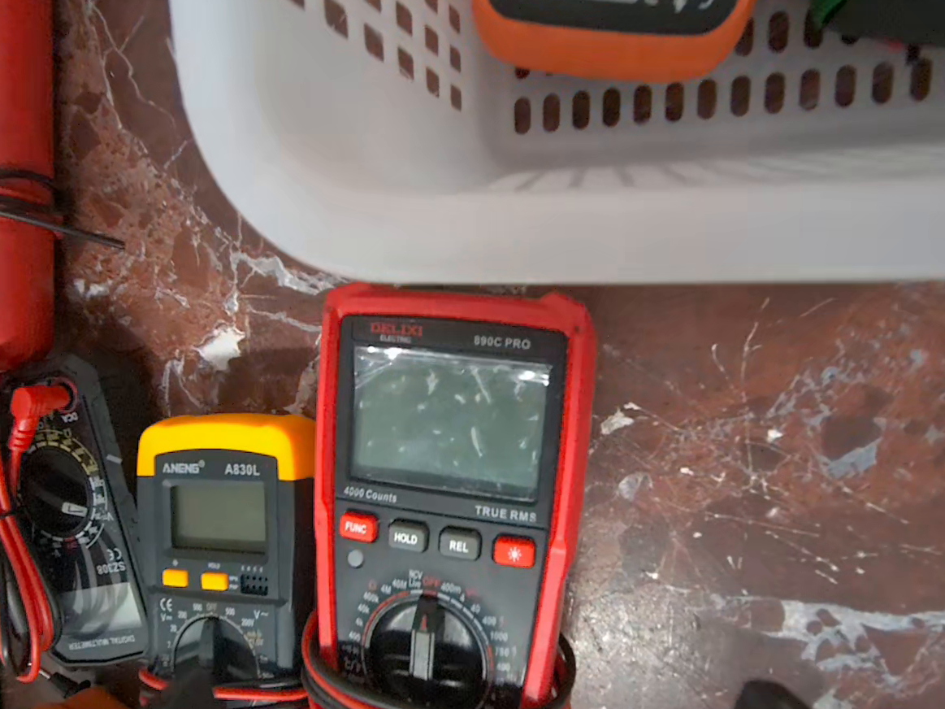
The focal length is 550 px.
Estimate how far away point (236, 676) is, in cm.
19.2
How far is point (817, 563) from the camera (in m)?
0.19
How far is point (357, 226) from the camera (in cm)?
9.6
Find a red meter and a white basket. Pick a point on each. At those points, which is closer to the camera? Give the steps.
Red meter: at (457, 379), depth ~ 15.6 cm
White basket: at (414, 193), depth ~ 9.5 cm
Compare the depths: 9.5 < 15.6
Closer to the camera: white basket
